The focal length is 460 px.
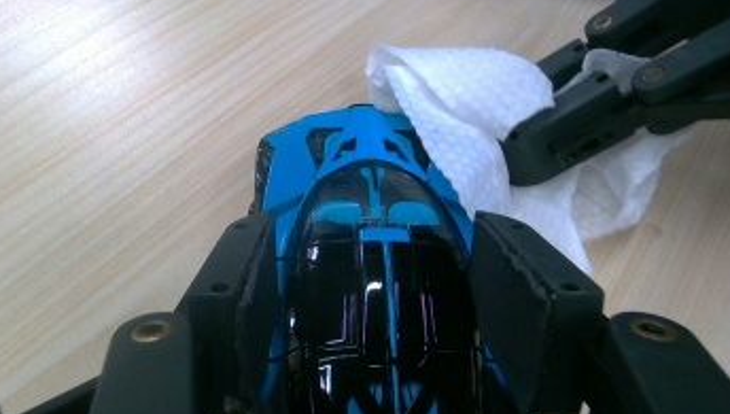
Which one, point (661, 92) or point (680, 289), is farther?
point (680, 289)

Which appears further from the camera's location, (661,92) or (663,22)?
(663,22)

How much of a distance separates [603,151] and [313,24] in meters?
0.129

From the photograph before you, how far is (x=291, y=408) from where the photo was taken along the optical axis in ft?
0.264

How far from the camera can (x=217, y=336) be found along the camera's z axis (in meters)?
0.067

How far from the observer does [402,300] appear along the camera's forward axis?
0.317ft

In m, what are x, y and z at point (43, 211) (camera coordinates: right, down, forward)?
(-0.102, 0.001, 0.139)

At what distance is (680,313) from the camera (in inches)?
5.63

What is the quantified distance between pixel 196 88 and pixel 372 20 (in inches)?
3.35

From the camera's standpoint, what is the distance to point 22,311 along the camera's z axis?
0.396 ft

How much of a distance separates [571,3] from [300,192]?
18.5 cm

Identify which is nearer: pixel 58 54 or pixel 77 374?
pixel 77 374

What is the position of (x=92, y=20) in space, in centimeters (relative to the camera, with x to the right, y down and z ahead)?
(-11.8, -8.1, 19.2)

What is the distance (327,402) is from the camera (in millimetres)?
87

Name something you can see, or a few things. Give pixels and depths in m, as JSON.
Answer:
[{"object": "white wet wipe", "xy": [484, 94], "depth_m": 0.136}]

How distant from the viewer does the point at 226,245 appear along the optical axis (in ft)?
0.269

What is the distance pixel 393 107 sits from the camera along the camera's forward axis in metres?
0.152

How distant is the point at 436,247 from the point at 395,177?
0.119ft
